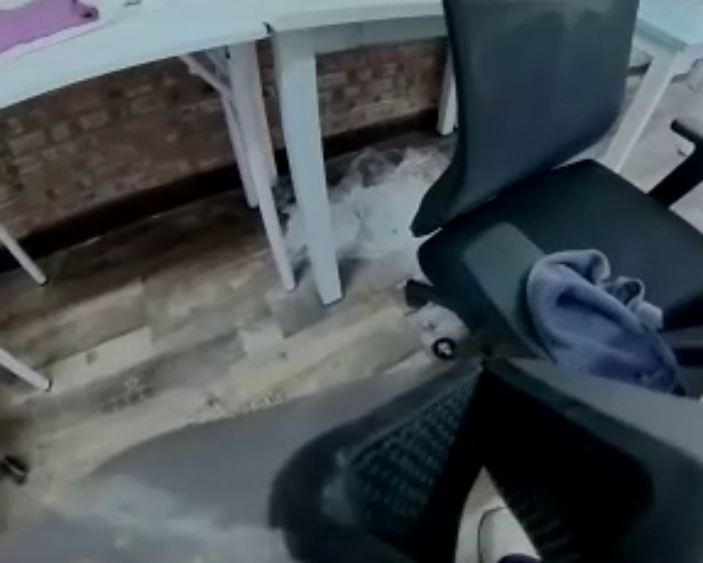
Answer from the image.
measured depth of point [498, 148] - 43.3 cm
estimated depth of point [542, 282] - 29.0 cm
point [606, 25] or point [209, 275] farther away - point [209, 275]
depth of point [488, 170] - 44.5 cm
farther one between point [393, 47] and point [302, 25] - point [393, 47]
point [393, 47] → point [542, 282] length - 109.9 cm
